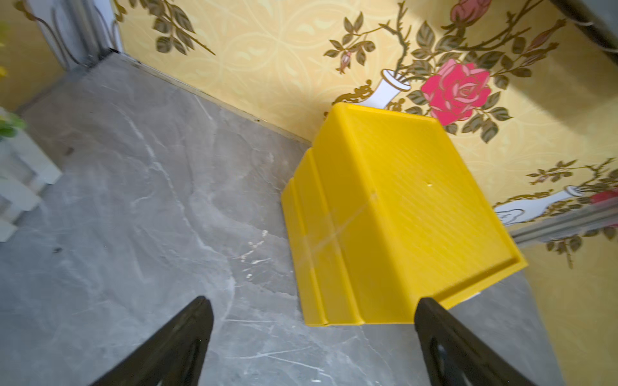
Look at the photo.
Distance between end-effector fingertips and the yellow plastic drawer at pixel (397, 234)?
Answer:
Roughly 11.6 centimetres.
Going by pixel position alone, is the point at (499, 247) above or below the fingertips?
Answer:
Above.
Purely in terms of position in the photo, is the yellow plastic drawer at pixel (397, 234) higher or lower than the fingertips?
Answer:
Higher.
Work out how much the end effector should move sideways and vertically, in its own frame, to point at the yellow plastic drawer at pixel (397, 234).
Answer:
7.4 centimetres to the right, then 2.8 centimetres down.
